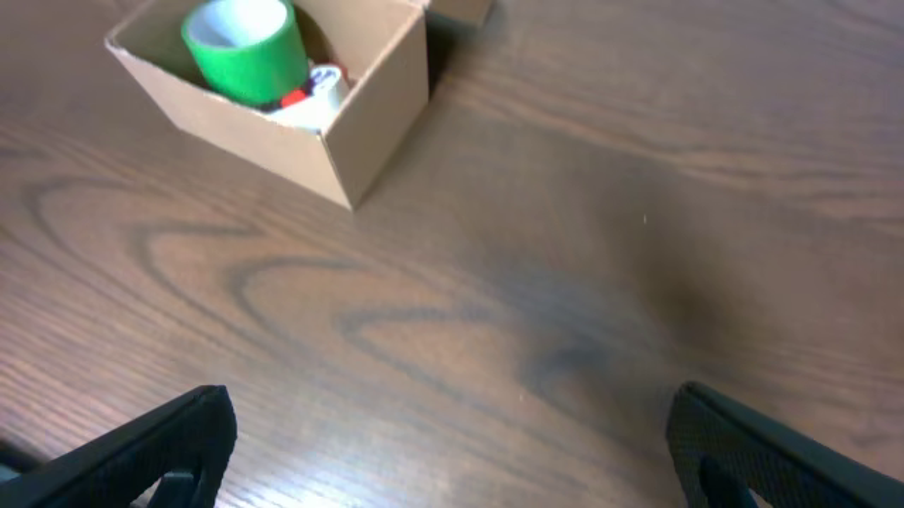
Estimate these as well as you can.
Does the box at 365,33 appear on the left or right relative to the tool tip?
Left, I think.
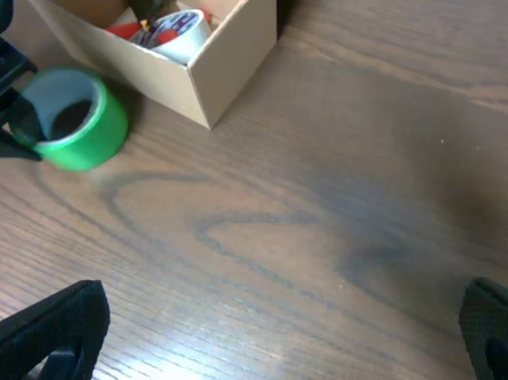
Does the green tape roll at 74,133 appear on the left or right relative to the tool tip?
Left, I think.
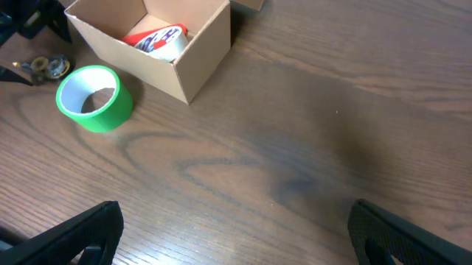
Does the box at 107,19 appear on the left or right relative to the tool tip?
Left, I think.
